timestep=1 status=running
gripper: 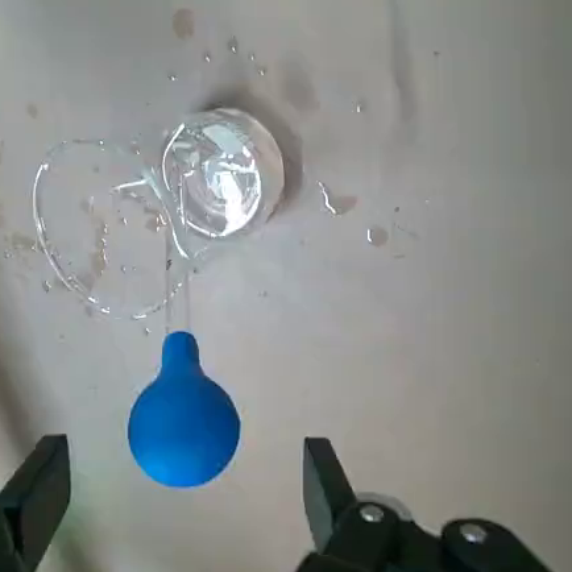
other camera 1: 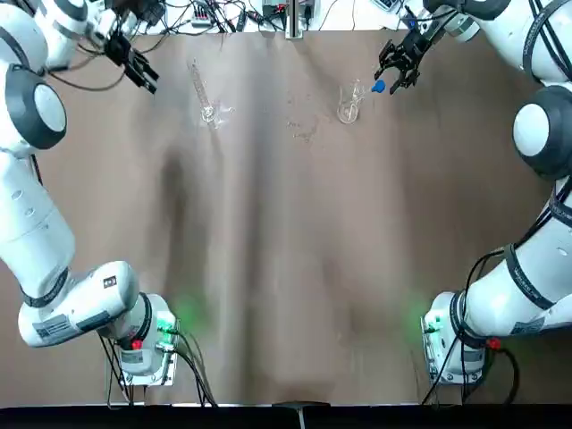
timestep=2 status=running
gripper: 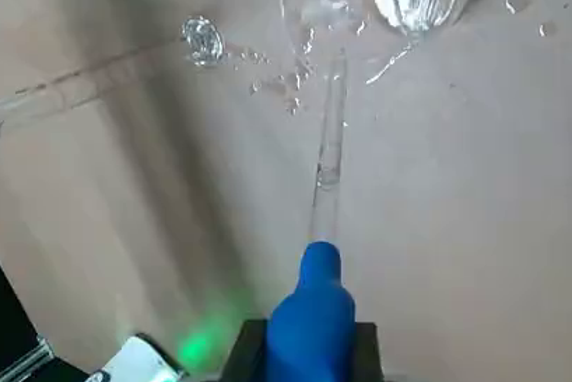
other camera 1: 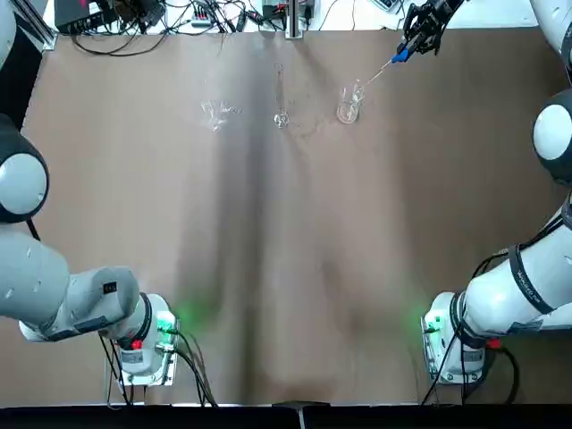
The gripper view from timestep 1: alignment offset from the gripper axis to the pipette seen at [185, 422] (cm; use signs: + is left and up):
(+0.0, +1.4)
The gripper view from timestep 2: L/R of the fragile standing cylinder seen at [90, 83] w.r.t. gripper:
left
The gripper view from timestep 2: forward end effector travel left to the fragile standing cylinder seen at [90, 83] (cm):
34.9
